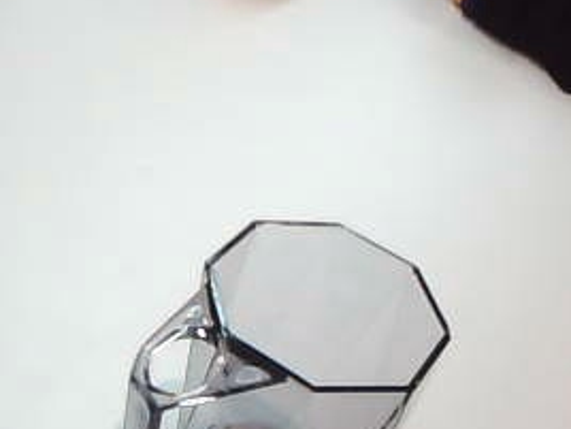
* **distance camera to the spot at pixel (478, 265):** 52.1 cm
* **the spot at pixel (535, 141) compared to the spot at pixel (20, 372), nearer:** the spot at pixel (20, 372)
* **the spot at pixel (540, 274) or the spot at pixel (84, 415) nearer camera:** the spot at pixel (84, 415)
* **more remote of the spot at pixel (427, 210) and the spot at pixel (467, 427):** the spot at pixel (427, 210)
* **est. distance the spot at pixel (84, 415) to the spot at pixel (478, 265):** 23.4 cm
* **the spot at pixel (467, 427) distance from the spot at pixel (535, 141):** 26.2 cm
